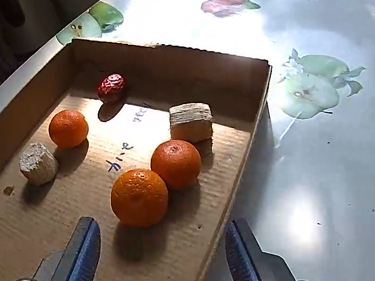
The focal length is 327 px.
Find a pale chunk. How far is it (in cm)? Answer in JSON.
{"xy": [191, 122], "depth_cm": 22.4}
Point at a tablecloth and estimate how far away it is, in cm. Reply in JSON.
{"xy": [325, 146], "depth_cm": 21.8}
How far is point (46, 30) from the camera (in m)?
1.850
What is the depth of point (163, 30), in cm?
36.0
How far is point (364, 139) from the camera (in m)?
0.213
